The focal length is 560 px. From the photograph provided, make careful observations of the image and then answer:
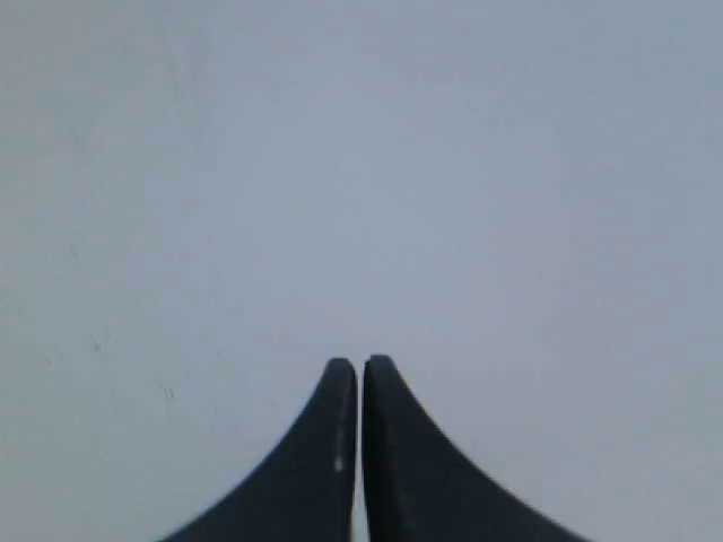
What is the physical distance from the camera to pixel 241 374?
576 millimetres

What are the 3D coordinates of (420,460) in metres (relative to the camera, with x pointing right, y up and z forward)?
(0.008, -0.030, 0.078)

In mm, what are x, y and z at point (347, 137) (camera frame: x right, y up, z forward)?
(-13, 112, 561)

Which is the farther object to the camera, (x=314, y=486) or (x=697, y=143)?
(x=697, y=143)

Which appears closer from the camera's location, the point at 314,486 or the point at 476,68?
the point at 314,486

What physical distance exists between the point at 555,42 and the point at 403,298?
0.293m

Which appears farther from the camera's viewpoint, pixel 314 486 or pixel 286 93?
pixel 286 93

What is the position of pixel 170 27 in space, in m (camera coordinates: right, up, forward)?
(-0.190, 0.221, 0.562)

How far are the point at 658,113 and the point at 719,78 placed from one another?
66 mm

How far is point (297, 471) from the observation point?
0.247 feet

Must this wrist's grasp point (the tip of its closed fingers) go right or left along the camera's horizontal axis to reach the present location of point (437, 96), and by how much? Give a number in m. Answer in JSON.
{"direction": "right", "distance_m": 0.078}

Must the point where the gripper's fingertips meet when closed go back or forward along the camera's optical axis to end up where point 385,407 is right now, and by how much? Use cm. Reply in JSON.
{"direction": "back", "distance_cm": 2.6}

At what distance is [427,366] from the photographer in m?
0.568

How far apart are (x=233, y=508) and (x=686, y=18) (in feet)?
2.076

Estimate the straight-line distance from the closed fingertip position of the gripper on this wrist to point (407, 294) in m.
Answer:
0.449

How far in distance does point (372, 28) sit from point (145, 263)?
1.083 ft

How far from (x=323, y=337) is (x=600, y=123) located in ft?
1.141

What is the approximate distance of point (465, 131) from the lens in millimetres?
557

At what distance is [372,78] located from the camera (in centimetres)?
55.7

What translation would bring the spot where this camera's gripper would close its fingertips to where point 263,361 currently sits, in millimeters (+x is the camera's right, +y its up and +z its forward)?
(-99, -85, 454)

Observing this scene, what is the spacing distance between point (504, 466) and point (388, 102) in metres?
0.387

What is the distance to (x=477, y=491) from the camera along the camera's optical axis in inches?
2.84

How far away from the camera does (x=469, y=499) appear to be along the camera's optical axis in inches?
2.72

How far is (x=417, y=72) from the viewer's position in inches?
21.88

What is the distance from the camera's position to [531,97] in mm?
553
